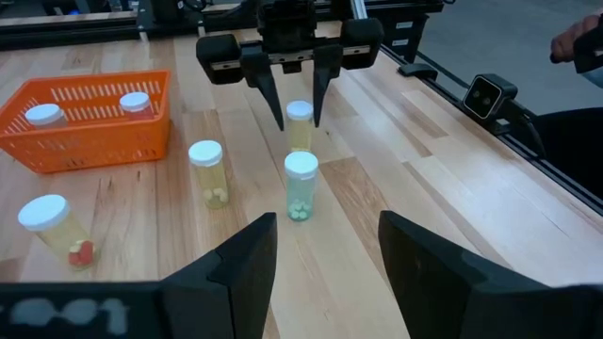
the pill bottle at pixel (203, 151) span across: 2.2 centimetres
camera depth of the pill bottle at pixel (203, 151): 24.8 centimetres
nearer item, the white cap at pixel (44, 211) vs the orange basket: The white cap
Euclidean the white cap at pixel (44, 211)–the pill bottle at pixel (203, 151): 11.1 centimetres
